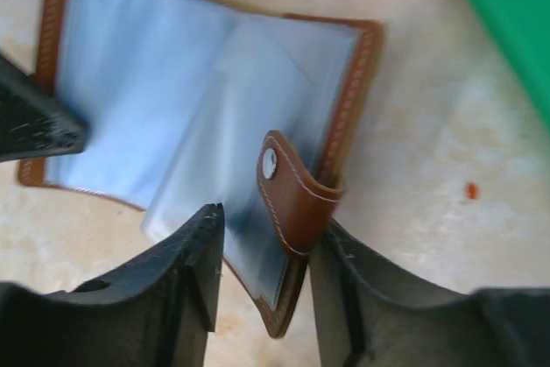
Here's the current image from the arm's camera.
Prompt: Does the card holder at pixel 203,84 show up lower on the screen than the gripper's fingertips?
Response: No.

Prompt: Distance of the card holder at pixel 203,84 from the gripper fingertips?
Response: About 58 millimeters from the card holder at pixel 203,84.

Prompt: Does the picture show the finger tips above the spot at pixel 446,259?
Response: Yes.

